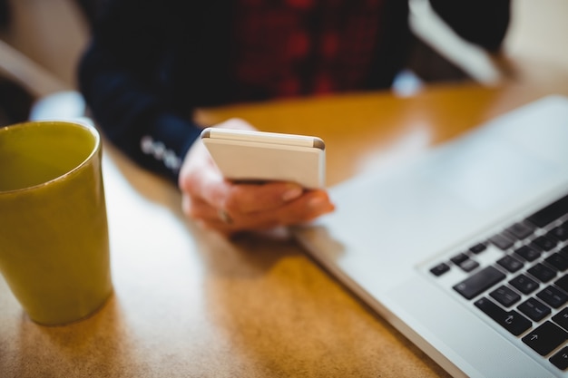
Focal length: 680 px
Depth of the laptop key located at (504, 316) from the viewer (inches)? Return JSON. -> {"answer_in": 14.4}
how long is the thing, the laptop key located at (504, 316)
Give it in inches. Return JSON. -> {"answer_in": 1.3}
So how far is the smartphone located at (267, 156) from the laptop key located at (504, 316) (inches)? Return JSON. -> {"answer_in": 6.1}
